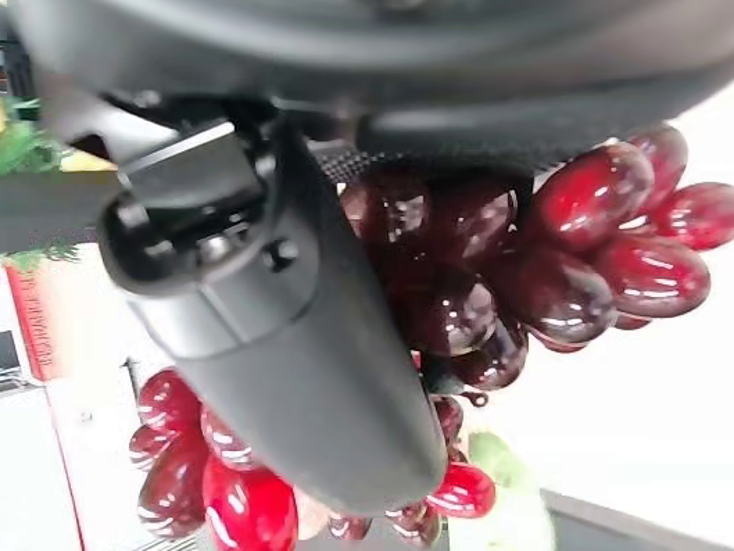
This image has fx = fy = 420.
Of the spot at pixel column 142, row 498 and the spot at pixel column 63, row 136, the shallower in depth is the spot at pixel column 63, row 136.
The spot at pixel column 688, row 239 is farther from the camera than the spot at pixel column 389, row 114 by 5.2 cm.
Along the optical axis, the spot at pixel column 687, row 510 is offset behind the spot at pixel column 257, row 504 by 41.4 cm.
The camera sees the spot at pixel column 346, row 283 at a depth of 6.1 cm.
Between the spot at pixel column 346, row 283 and the spot at pixel column 257, row 504, the distance is 7.4 cm.
As the crow flies, the spot at pixel column 688, row 239 to the spot at pixel column 142, row 498 is 15.8 cm.
